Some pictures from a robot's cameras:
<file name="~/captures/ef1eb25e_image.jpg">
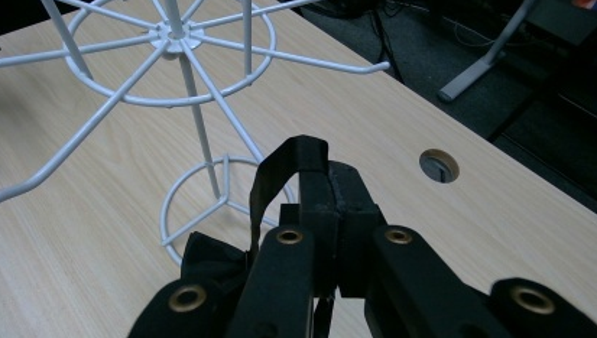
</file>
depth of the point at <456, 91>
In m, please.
1.38

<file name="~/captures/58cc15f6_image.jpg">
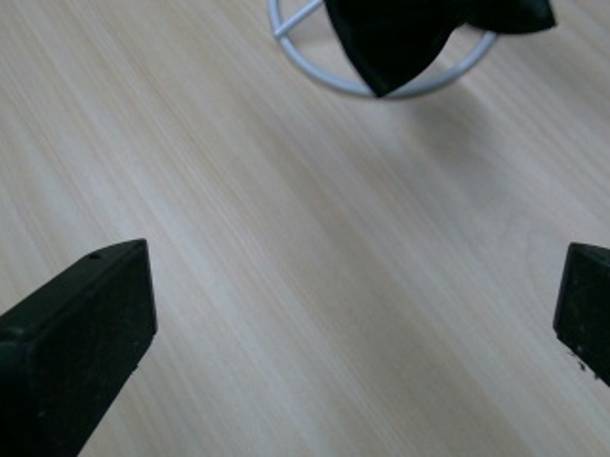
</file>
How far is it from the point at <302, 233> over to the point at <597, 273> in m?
0.15

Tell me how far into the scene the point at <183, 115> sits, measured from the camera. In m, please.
0.24

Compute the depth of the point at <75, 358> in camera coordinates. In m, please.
0.06

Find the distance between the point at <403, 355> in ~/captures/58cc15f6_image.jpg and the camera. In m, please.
0.20

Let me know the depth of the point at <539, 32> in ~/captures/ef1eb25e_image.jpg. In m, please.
1.59

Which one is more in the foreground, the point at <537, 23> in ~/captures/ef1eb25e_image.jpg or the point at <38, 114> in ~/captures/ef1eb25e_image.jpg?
point at <38, 114> in ~/captures/ef1eb25e_image.jpg

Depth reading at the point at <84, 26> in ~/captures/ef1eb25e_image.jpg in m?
0.47

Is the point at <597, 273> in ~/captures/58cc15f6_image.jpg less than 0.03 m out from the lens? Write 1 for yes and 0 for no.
0

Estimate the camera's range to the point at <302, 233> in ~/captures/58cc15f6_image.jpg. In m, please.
0.22

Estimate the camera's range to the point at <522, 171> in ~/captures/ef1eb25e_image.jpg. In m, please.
0.40

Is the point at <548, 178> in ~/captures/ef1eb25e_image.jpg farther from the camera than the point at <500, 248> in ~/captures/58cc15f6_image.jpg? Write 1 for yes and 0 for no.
1

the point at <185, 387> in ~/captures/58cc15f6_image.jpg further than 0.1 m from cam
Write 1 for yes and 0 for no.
1

